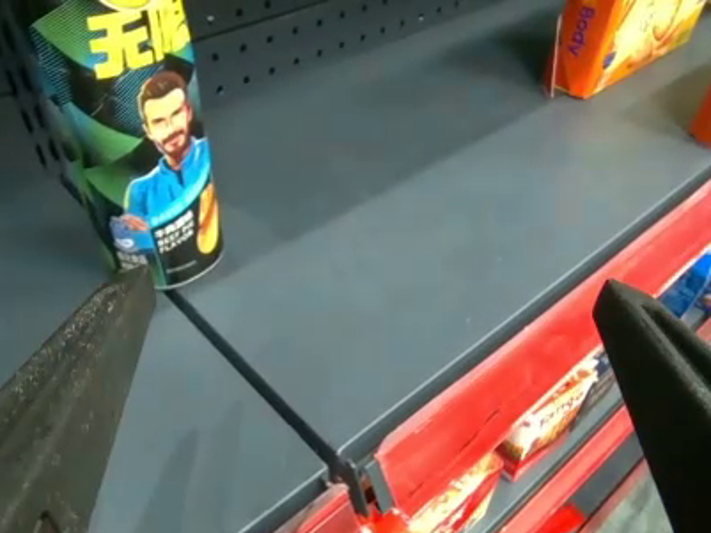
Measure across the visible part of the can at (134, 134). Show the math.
Actual size ≈ 6.0 cm
Endpoints: (65, 151), (198, 120)
Size in pixels = √((198 - 65)² + (151 - 120)²) = 137 px
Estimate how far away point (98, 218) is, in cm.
29.1
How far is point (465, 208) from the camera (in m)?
0.358
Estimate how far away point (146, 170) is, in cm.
26.3
